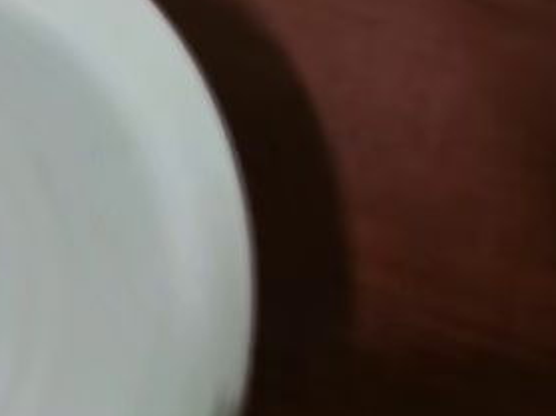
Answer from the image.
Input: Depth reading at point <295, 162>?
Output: about 6.4 in
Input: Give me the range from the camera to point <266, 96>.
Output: about 6.7 in
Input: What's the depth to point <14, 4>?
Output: about 6.2 in
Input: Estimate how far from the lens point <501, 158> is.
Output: about 6.5 in
